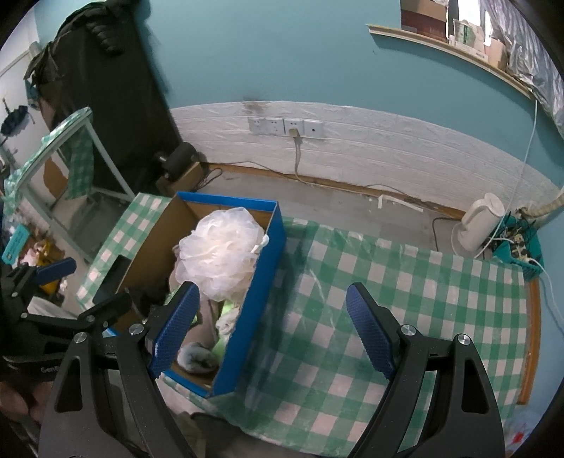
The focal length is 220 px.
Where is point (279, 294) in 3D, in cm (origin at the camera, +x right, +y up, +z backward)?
(1.0, -11.5, -36.7)

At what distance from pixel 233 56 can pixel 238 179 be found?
64.8cm

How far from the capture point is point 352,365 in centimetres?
27.9

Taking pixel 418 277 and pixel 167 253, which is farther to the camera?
pixel 167 253

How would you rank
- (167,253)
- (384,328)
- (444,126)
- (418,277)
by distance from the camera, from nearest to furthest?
(384,328), (418,277), (167,253), (444,126)

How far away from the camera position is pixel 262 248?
30.1 cm

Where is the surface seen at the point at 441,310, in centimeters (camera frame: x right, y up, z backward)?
(31.7, -15.6, -29.7)

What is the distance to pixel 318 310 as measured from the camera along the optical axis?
33.6 centimetres

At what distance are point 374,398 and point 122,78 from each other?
137.6 centimetres

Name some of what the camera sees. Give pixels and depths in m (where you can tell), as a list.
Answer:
- shelf (458,53)
- power strip (518,247)
- green-checked tablecloth (405,299): 0.325 m
- white kettle (479,222)

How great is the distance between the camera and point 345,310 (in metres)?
0.33

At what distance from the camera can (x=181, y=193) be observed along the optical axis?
0.42 meters

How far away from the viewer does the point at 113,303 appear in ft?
0.40

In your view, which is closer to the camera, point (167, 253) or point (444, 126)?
point (167, 253)

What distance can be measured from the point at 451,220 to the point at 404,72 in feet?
2.32

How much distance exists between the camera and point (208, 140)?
1.09 meters

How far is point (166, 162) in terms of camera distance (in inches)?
40.19

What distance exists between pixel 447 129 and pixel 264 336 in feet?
2.84
